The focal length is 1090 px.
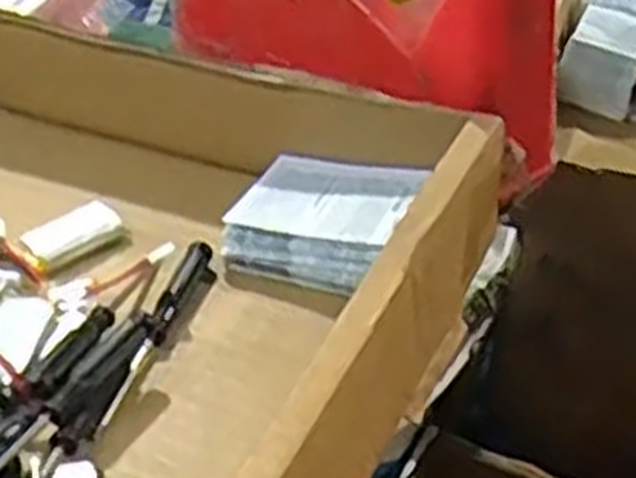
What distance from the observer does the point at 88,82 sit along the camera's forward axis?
465 millimetres

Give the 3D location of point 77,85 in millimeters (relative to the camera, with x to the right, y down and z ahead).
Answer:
(-101, -65, 467)

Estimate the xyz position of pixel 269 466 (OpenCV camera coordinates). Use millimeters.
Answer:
(-12, 56, 271)

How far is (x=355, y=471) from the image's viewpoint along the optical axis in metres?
0.321

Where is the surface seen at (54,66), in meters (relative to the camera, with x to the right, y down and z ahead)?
(-0.111, -0.073, 0.466)

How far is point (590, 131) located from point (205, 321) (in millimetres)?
459

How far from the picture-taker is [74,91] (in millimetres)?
470

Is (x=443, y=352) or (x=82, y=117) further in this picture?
(x=82, y=117)

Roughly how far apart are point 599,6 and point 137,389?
58.1 cm

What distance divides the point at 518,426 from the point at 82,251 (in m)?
0.536

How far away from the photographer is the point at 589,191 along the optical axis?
2.034ft

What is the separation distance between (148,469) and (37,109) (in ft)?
0.656

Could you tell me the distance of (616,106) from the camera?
0.783 m

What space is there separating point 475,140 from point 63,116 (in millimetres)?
191

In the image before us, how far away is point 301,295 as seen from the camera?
1.306ft

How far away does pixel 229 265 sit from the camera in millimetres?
407

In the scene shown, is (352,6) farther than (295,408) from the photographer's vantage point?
Yes

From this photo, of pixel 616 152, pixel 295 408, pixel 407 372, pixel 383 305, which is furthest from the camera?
pixel 616 152

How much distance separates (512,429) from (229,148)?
19.35 inches

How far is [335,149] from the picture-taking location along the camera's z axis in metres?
0.438

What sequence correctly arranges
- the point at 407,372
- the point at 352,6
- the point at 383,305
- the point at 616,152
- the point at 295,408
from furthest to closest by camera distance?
the point at 616,152, the point at 352,6, the point at 407,372, the point at 383,305, the point at 295,408

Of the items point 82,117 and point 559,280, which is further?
point 559,280

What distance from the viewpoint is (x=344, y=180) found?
42.4 cm
